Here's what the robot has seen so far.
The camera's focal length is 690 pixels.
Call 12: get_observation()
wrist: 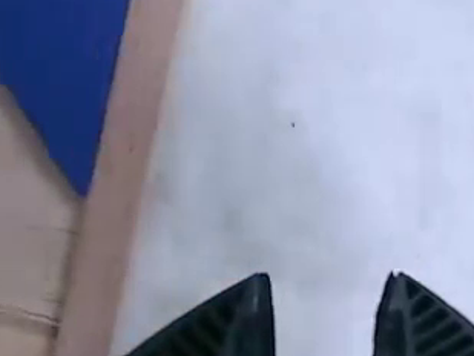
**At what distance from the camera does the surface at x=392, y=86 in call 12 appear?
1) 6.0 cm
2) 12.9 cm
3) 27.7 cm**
2

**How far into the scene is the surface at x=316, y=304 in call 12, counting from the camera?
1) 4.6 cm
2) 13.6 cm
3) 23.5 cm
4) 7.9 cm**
2

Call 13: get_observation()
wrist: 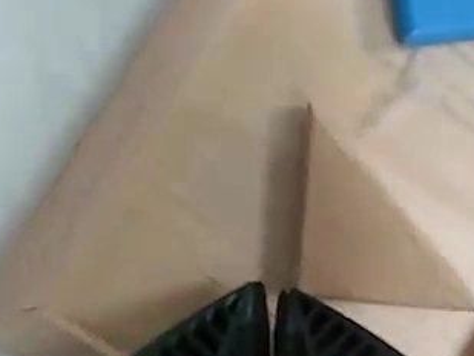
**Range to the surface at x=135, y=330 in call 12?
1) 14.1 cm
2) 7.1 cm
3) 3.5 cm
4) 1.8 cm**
1

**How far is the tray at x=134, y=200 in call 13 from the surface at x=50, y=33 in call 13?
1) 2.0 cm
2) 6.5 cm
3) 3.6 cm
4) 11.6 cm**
3

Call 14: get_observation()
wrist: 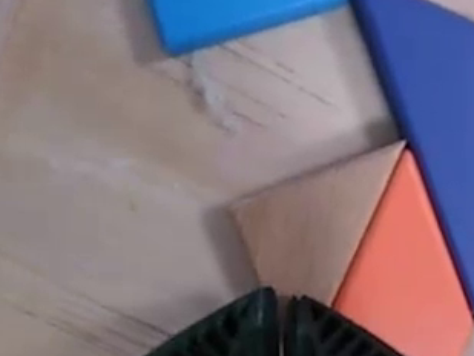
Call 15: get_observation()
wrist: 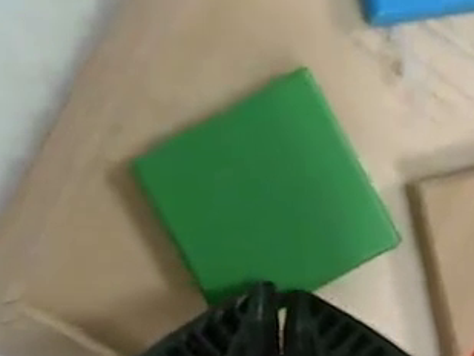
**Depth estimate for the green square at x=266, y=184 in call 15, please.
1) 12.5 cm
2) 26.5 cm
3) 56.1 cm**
1

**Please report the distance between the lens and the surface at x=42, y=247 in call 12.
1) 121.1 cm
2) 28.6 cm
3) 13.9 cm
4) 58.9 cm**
3

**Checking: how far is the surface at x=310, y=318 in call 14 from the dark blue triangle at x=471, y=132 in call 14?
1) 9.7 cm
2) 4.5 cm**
2

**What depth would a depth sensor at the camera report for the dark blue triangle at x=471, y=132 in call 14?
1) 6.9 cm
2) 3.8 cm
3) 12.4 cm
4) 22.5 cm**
3

